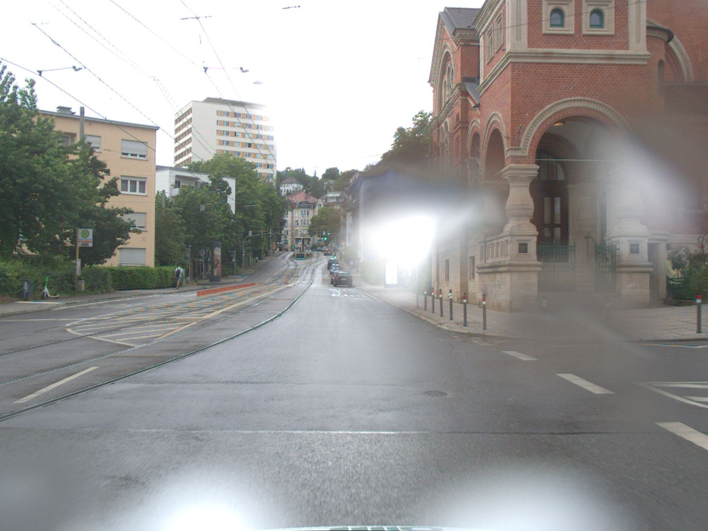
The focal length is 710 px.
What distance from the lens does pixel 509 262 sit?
899 inches

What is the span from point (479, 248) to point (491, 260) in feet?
10.9

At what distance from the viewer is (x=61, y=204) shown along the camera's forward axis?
37197 millimetres

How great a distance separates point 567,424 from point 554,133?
2165cm

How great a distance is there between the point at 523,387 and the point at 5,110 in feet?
108

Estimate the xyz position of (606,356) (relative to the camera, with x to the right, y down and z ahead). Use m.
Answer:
(3.98, 1.38, 11.30)

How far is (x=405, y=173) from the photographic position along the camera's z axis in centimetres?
5155

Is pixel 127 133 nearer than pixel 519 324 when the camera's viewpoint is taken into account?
No

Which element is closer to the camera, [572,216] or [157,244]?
[572,216]

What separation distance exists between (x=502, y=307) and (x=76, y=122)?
138 feet

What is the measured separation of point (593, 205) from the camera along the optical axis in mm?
26882

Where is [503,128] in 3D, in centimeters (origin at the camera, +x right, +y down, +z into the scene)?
(504, -440, 2411)

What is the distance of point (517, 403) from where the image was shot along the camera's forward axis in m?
7.63

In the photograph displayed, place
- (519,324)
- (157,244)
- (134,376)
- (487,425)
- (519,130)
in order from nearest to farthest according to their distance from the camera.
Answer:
(487,425), (134,376), (519,324), (519,130), (157,244)

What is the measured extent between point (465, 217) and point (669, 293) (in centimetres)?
962

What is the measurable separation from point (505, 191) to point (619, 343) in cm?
1475

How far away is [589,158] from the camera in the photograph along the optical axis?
23436mm

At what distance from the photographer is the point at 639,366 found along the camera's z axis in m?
10.3

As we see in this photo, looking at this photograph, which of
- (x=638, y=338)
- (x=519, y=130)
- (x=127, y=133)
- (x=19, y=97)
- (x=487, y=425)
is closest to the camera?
(x=487, y=425)

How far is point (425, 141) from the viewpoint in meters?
46.7

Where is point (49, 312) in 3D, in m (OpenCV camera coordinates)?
(-10.52, 1.55, 24.60)

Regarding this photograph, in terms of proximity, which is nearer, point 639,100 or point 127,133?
point 639,100

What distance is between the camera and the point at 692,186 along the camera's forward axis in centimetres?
2765
